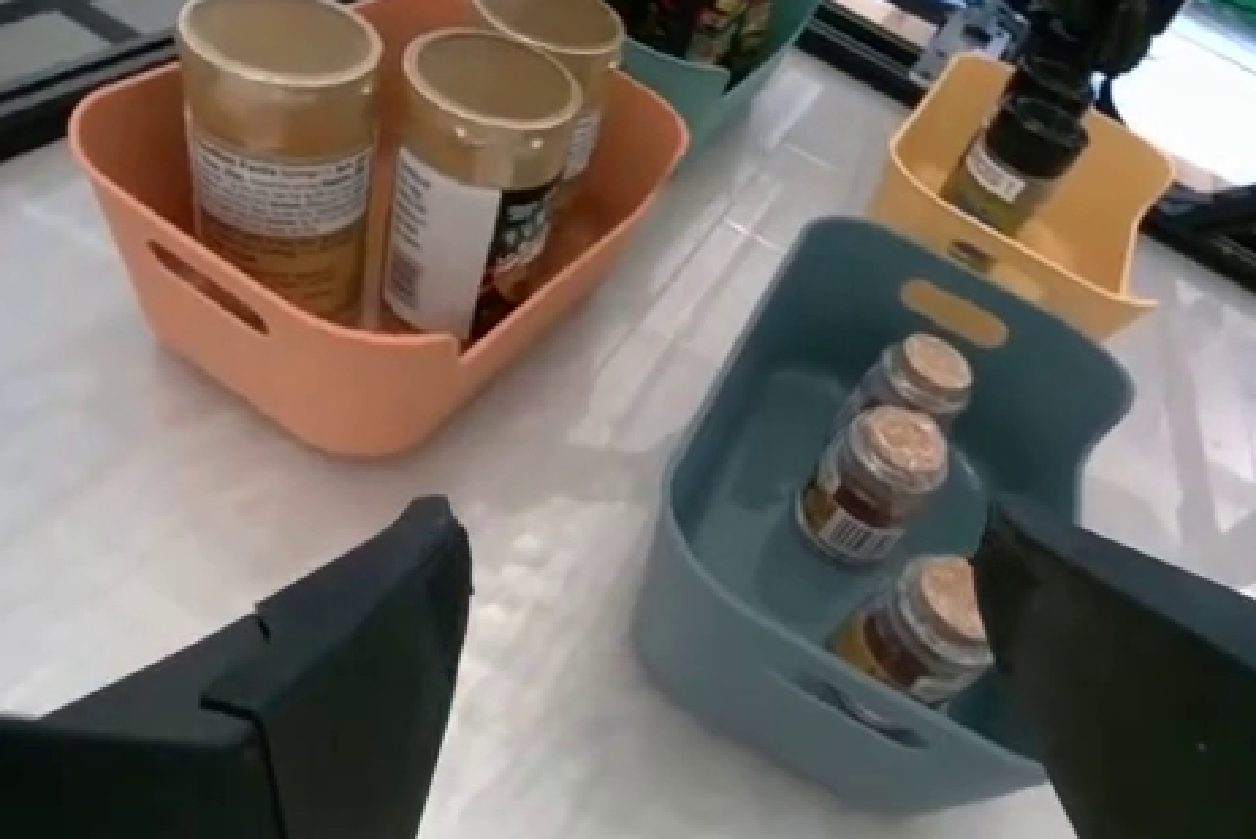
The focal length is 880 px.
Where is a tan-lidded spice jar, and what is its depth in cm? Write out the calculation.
Location: (918, 378)
Opposite edges: (861, 381), (972, 381)
Span in pixels = 972 − 861 = 111 px
Physical span ≈ 4.1 cm
Distance = focal length × physical span ÷ span in pixels = 880 × 4.1 ÷ 111 = 32.5 cm
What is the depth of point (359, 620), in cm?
7.3
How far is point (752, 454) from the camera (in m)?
0.359
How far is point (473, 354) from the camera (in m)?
0.285
